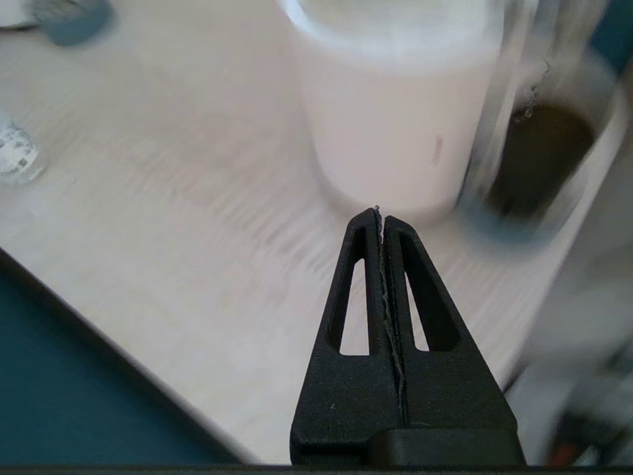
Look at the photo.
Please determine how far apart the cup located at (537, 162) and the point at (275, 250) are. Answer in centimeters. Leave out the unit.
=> 30.3
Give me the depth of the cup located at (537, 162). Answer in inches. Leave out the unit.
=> 14.7
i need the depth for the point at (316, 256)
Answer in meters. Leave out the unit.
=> 0.518
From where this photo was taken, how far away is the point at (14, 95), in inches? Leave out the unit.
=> 28.9
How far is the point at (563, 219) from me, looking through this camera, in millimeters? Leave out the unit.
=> 465
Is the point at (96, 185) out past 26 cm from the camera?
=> yes
